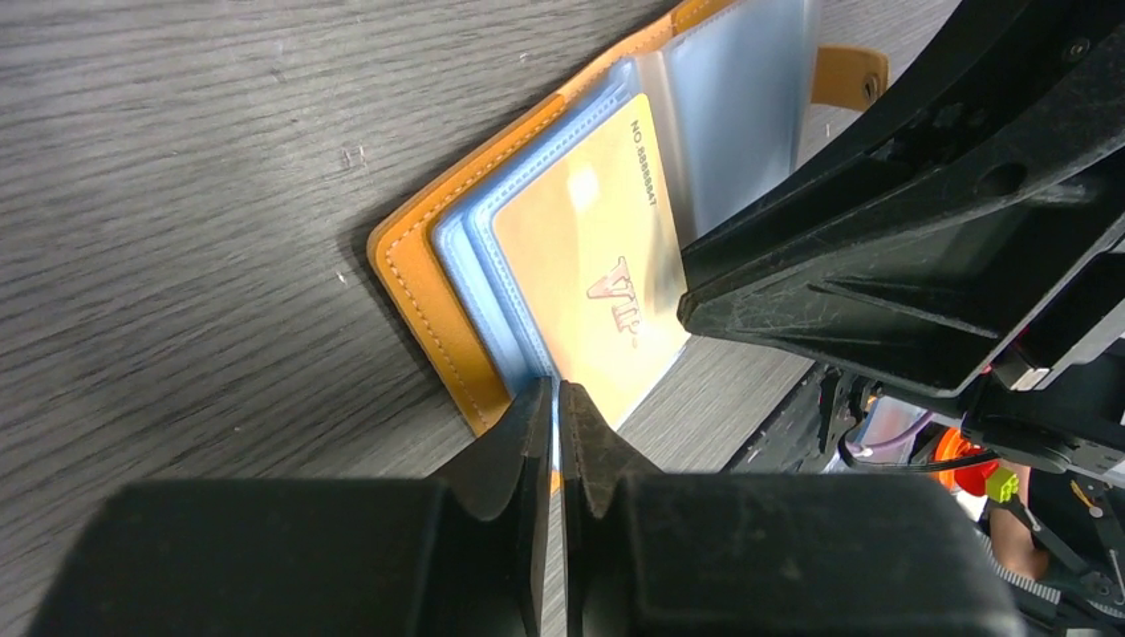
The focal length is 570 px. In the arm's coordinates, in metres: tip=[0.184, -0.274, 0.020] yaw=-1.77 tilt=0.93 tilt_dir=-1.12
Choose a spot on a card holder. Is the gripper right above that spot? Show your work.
Card holder: pixel (403, 252)
Where the gripper would land: (523, 378)
Error right in the picture ≈ -0.037 m
Error up in the picture ≈ 0.043 m
Picture right, in the arm's axes = (cos(yaw), sin(yaw)) = (cos(-1.77), sin(-1.77)) = (-0.198, -0.980)
Picture up, in the arm's axes = (-sin(yaw), cos(yaw)) = (0.980, -0.198)
Move = error right × picture right + error up × picture up = -0.037 × (-0.198, -0.980) + 0.043 × (0.980, -0.198) = (0.049, 0.028) m
New position = tip + move = (0.184, -0.274) + (0.049, 0.028) = (0.233, -0.246) m
Length of the move = √(0.049² + 0.028²) = 0.056 m
Lined up (within 0.02 m)? 0.056 ≥ 0.02, so no
